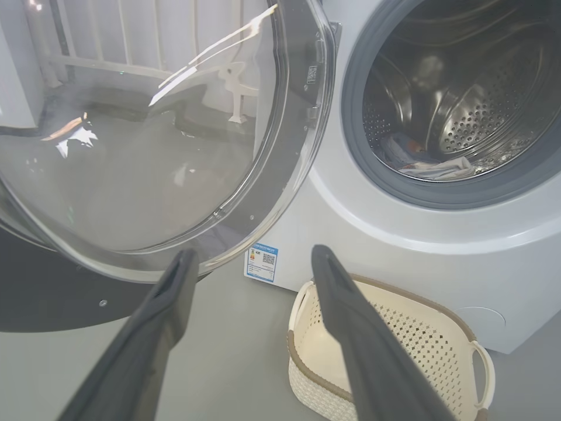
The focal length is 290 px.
What is the true 3D distance from the cream basket @ (439, 348) to the white washing machine @ (415, 252)? Going straight from the cream basket @ (439, 348) to the white washing machine @ (415, 252) covers 18.1 cm.
Range to the white washing machine @ (415, 252)? In camera coordinates, the white washing machine @ (415, 252) has a depth of 49.7 cm.
From the camera's point of view, is the cream basket @ (439, 348) more than 100 cm away? no
Let me know the depth of the spot at pixel (397, 149). Judging by eye, the spot at pixel (397, 149) is 70.1 cm from the camera.
Say the depth of the spot at pixel (184, 362). From where the picture was taken, the spot at pixel (184, 362) is about 50.8 cm away.
Find the real distance, not the image one, between the spot at pixel (397, 149) and the spot at pixel (450, 235). The direct distance between the spot at pixel (397, 149) and the spot at pixel (450, 235) works out to 28.7 cm.
Is the spot at pixel (426, 361) at less than 90 cm from the camera? yes
